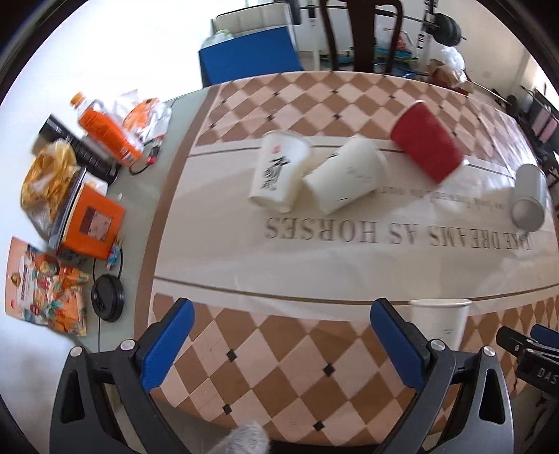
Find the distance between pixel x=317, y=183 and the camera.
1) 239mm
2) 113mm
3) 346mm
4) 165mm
1

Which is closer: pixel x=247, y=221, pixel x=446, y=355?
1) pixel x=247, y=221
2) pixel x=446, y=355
2

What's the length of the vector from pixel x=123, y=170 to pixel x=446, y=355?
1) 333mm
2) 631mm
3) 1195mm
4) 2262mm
2

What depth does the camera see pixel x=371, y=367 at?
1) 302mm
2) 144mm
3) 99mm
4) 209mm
4

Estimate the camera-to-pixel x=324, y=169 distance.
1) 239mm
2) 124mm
1

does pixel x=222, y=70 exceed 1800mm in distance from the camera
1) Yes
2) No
2

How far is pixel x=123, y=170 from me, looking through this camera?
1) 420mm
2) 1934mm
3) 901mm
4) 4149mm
1

